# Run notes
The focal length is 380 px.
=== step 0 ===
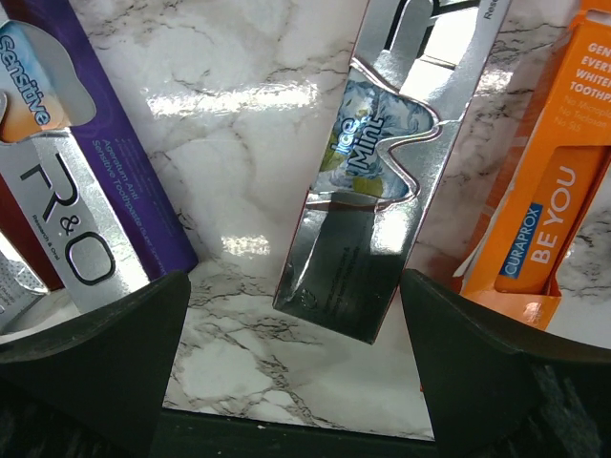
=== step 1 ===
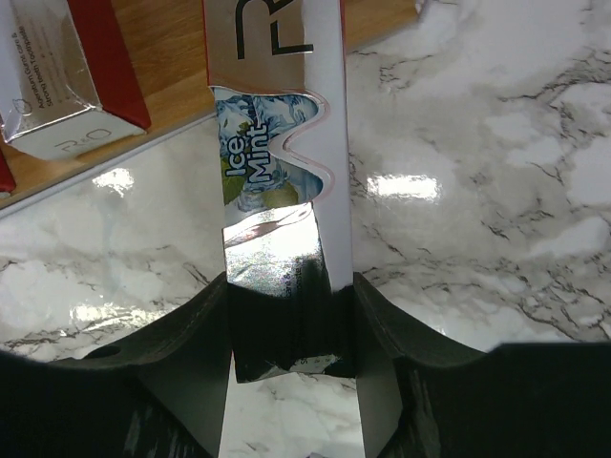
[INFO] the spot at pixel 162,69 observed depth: 0.19 metres
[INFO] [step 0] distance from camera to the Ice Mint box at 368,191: 0.14 metres
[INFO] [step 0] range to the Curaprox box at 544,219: 0.15 metres
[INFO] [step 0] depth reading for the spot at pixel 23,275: 0.18 metres
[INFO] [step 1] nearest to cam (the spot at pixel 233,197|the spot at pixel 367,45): the spot at pixel 233,197
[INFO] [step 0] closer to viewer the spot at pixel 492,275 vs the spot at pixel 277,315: the spot at pixel 492,275
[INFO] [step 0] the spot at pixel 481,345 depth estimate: 0.08 metres
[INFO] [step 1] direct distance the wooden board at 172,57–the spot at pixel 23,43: 0.06 metres
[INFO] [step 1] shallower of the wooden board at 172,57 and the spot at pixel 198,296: the spot at pixel 198,296
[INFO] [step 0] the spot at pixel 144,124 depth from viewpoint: 0.20 metres
